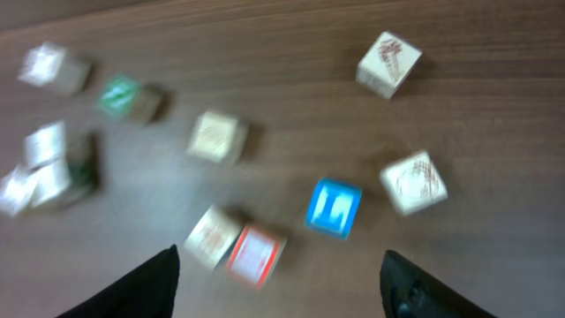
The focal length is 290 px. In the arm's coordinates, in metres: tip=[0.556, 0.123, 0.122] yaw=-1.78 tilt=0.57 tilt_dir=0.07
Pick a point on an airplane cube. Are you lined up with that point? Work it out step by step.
Airplane cube: pixel (336, 198)
Spot straight below the gripper: (306, 226)
Gap right in the image ≈ 0.021 m
Gap up in the image ≈ 0.019 m
Image right, in the arm's axes = (cos(yaw), sin(yaw)) = (cos(-1.78), sin(-1.78)) = (-0.208, -0.978)
Image up, in the arm's axes = (-sin(yaw), cos(yaw)) = (0.978, -0.208)
Move = gap right × image right + gap up × image up = 0.021 × (-0.208, -0.978) + 0.019 × (0.978, -0.208) = (0.014, -0.024) m
Target = tip + move = (0.556, 0.123) + (0.014, -0.024) = (0.570, 0.099) m
Length of the move = √(0.014² + (-0.024)²) = 0.028 m
Lined up (within 0.02 m)? 0.028 ≥ 0.02, so no
